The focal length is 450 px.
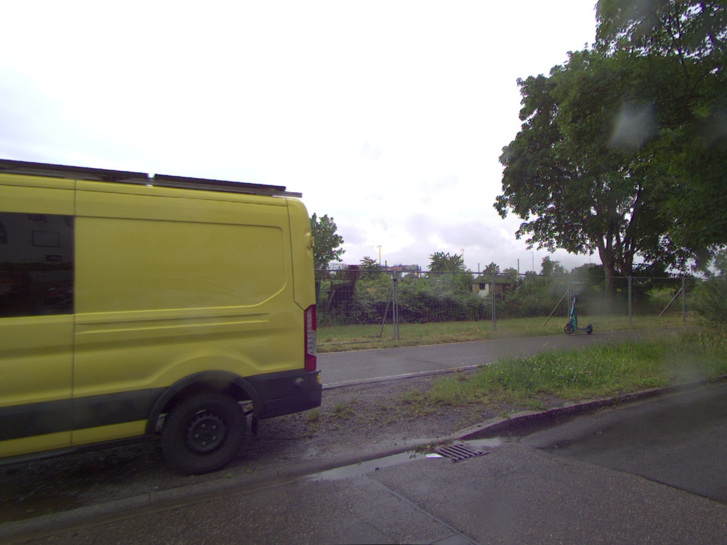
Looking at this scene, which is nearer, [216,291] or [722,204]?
[216,291]

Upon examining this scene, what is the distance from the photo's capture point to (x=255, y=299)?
13.7 feet

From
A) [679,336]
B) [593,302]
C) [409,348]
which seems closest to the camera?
[409,348]

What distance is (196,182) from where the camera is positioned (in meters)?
4.11

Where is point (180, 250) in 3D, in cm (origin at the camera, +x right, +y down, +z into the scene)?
(-154, -18, 388)

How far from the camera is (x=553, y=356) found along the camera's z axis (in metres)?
8.13

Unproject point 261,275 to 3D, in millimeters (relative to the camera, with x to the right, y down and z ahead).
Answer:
(-931, 31, 4176)

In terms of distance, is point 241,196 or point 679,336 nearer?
point 241,196

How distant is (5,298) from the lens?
336 centimetres

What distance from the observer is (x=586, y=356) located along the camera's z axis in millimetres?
7796

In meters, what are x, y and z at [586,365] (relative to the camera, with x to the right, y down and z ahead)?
(3.86, 1.55, 7.51)

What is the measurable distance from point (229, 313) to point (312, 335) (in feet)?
2.57

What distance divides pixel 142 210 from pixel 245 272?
3.12ft

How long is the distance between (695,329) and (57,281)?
43.6 feet

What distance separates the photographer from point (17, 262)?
11.2ft

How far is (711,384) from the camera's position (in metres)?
7.12

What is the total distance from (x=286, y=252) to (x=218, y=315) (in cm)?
83

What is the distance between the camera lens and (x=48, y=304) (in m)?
3.49

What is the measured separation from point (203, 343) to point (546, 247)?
34780 mm

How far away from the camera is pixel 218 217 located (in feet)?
13.3

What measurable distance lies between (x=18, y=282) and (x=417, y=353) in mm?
7069

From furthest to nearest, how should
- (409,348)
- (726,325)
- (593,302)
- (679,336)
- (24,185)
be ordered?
1. (593,302)
2. (726,325)
3. (679,336)
4. (409,348)
5. (24,185)

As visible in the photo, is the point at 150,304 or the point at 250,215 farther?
the point at 250,215
